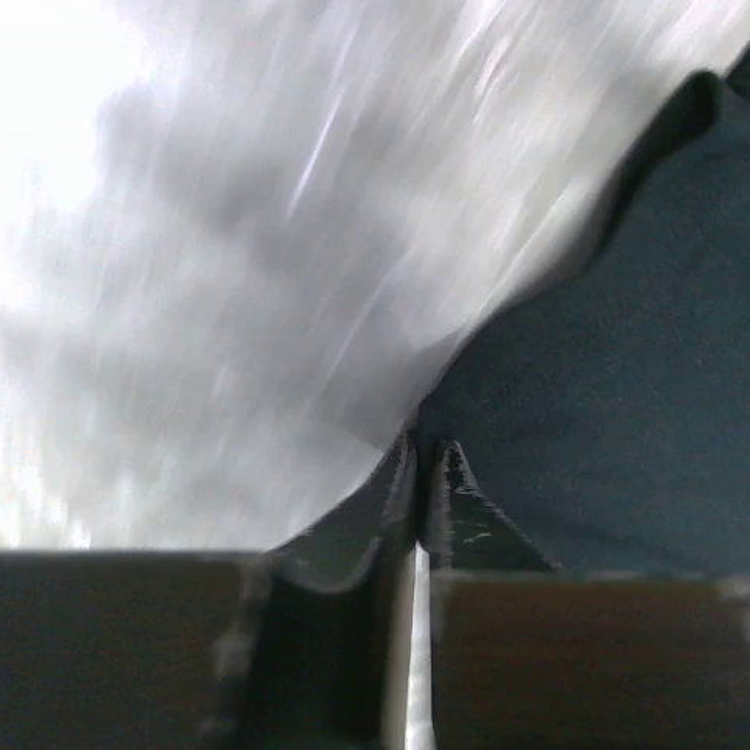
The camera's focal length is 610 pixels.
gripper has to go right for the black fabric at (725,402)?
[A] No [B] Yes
B
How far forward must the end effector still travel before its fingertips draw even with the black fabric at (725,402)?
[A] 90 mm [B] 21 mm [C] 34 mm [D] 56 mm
B
